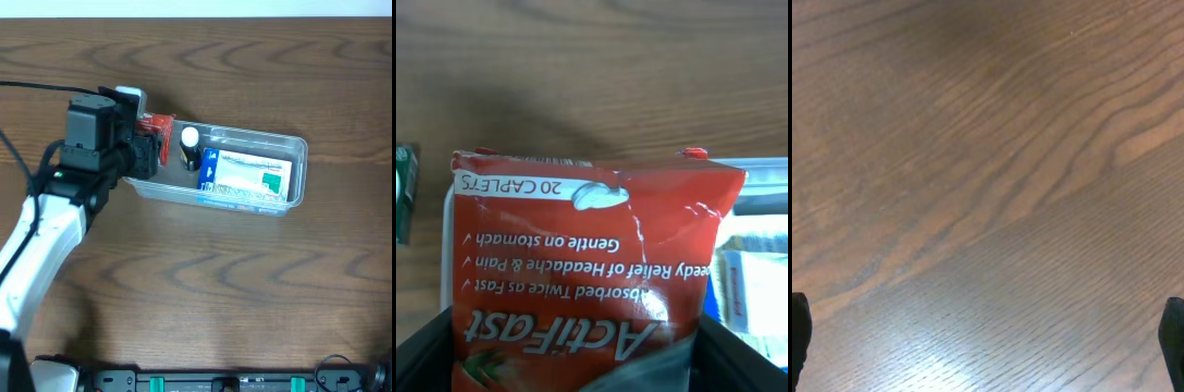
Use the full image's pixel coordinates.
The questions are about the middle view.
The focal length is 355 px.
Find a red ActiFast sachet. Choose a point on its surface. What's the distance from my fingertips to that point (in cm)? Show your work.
Where the fingertips would meet: pixel (560, 321), depth ≈ 9.5 cm
Red ActiFast sachet: pixel (589, 261), depth ≈ 7.2 cm
Ahead = object depth - fingertip depth = 7.2 - 9.5 = -2.3 cm
Right of the fingertips ≈ 0.6 cm
Down from the fingertips ≈ -2.0 cm
Distance = sqrt(ahead^2 + right^2 + down^2) = sqrt((-2.3)^2 + 0.6^2 + (-2.0)^2) = 3.1 cm
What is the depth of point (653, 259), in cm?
7.2
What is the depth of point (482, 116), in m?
0.276
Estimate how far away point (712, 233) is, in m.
0.073
